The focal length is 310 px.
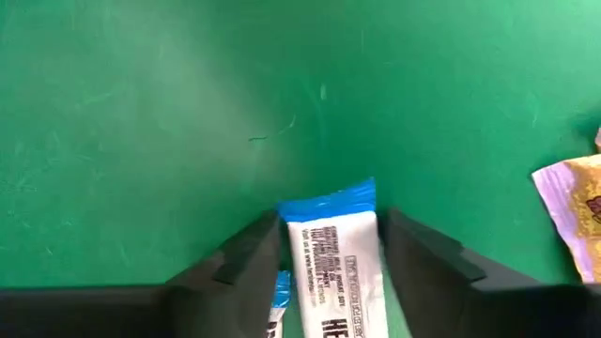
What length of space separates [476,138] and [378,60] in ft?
0.145

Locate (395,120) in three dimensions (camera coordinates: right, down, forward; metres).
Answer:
(0.032, -0.017, 0.107)

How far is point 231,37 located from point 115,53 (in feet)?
0.138

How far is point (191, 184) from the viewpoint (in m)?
0.110

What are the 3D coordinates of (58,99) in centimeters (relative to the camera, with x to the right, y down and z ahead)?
(-8.9, -2.5, 10.8)

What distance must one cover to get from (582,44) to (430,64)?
0.172 ft

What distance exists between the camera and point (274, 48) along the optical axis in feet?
0.348

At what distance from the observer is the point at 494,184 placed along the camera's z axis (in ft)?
0.354

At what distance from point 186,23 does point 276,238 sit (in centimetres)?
8.0

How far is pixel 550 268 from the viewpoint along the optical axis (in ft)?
0.359

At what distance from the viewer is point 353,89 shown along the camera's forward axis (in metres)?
0.107

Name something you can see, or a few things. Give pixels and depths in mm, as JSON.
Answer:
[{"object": "white-blue packet", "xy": [337, 253], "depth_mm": 102}]

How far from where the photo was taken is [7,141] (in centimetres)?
11.0

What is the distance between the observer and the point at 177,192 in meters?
0.110

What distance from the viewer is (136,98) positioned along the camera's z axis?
0.108 meters
